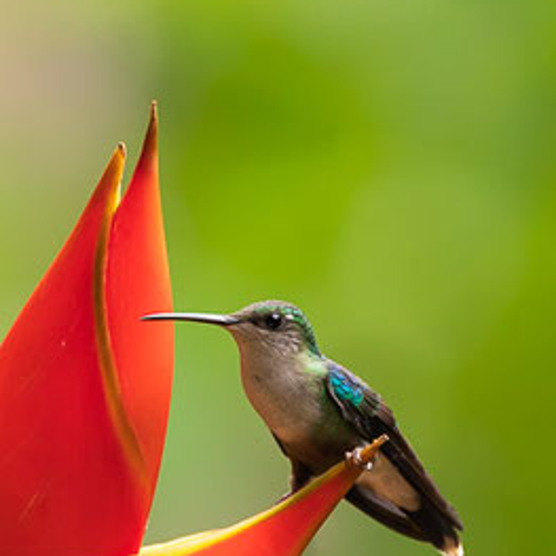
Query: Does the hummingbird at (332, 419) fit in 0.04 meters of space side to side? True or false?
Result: true
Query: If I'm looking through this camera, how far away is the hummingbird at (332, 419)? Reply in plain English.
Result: The hummingbird at (332, 419) is at a depth of 47.3 centimeters.
